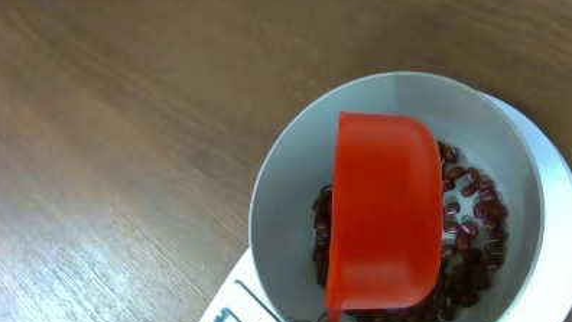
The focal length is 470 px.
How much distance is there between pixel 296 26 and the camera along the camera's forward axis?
344mm

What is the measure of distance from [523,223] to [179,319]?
0.23m

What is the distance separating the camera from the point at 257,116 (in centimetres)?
33.6

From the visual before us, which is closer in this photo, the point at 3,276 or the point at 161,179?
the point at 161,179

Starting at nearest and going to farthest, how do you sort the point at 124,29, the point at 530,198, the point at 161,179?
the point at 530,198 → the point at 161,179 → the point at 124,29

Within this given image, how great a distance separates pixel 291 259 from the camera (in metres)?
0.21

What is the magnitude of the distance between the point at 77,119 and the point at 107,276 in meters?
0.15

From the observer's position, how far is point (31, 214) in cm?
41.5

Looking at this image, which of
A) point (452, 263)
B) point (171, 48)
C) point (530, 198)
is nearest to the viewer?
point (530, 198)

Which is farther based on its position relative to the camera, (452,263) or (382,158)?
(452,263)

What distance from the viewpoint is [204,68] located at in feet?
1.23

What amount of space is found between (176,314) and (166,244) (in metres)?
0.05

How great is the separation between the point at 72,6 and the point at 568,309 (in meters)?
0.49

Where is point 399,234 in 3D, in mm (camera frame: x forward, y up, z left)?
(98, -16, -24)

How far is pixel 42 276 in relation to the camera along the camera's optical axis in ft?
1.27

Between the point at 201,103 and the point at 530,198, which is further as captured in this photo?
the point at 201,103

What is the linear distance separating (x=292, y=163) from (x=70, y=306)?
0.793ft

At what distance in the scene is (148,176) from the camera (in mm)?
366

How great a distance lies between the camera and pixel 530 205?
16.9cm

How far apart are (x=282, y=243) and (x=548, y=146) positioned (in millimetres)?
130

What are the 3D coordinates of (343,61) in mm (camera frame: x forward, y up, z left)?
(317, 67, -39)

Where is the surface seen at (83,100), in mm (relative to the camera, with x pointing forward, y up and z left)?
(430, 52, 175)

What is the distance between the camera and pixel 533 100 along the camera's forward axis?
250 mm
